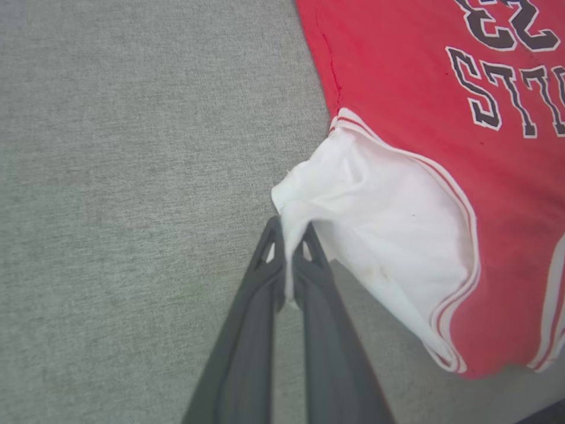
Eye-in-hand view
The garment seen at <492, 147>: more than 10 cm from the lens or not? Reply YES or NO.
YES
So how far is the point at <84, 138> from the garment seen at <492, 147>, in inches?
9.6 in
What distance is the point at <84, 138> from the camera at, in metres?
0.155 m
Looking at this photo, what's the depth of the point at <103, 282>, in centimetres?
14.0 cm
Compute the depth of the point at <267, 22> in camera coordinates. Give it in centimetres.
19.1 cm
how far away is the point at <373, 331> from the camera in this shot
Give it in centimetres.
15.0 cm
